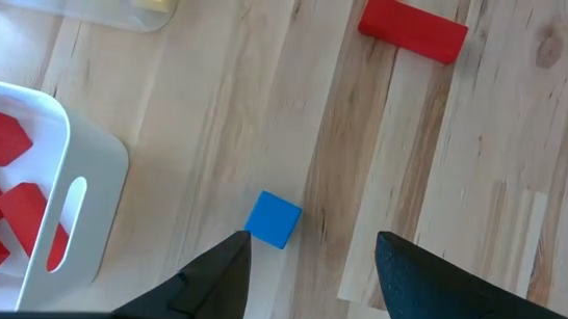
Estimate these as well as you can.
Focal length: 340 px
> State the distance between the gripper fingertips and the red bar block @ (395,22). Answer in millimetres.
approximately 210 millimetres
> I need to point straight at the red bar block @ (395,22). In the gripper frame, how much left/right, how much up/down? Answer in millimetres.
right by 69 millimetres, up by 88 millimetres
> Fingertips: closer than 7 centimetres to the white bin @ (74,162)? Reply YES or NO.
NO
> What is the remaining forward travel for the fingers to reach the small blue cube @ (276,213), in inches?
approximately 4.3 inches
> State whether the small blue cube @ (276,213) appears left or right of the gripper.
left
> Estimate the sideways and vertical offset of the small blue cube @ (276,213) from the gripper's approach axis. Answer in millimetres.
left by 19 millimetres, down by 36 millimetres
